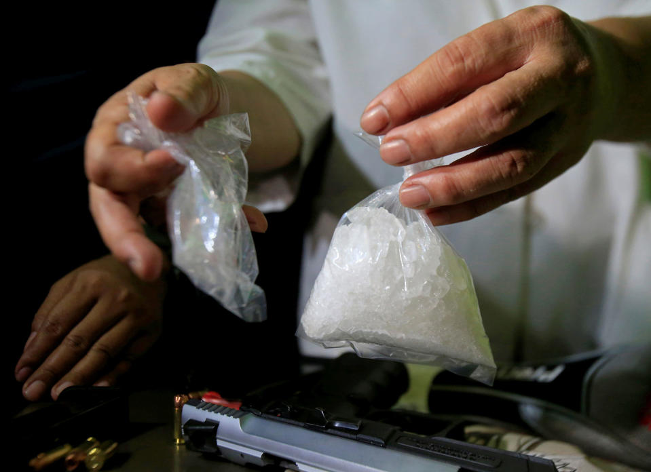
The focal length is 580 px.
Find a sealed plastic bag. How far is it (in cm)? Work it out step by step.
Pixel: (396, 289)
Endpoints: (341, 218), (488, 383)
Apparent span = √((488 − 341)² + (383 − 218)²) = 221 px
Real span ≈ 9.5 cm
Depth = focal length × real span ÷ apparent span = 580 × 9.5 ÷ 221 = 24.9 cm
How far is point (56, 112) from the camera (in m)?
0.238
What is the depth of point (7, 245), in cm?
23.2
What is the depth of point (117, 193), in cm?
19.3
